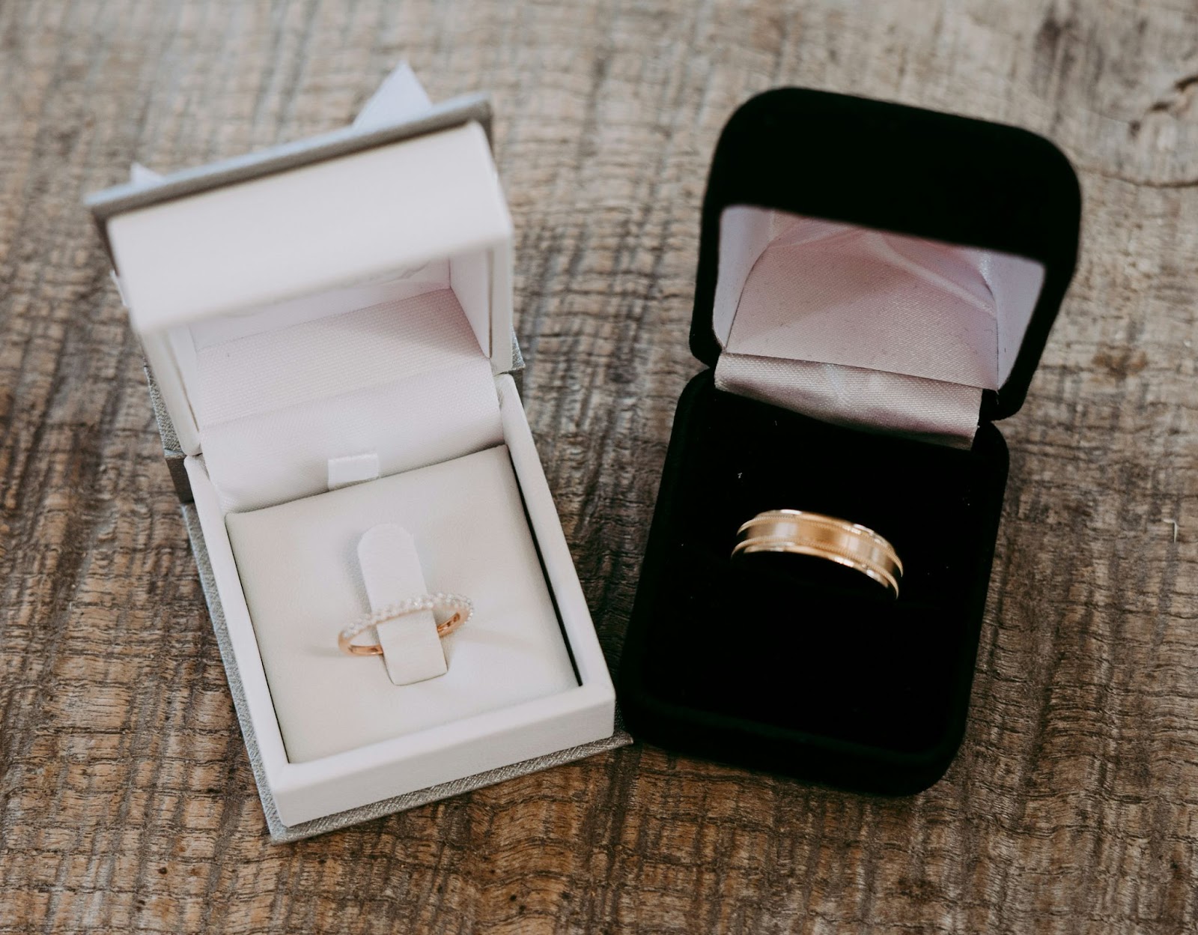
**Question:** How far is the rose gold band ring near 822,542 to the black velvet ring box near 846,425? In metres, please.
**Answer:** 0.026

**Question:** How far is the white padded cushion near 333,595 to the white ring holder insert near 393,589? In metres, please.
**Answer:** 0.009

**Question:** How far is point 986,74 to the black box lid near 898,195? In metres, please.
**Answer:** 0.084

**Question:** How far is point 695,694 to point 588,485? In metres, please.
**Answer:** 0.041

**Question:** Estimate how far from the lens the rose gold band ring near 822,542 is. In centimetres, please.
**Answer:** 25.4

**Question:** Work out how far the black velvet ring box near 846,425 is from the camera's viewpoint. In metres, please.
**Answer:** 0.274

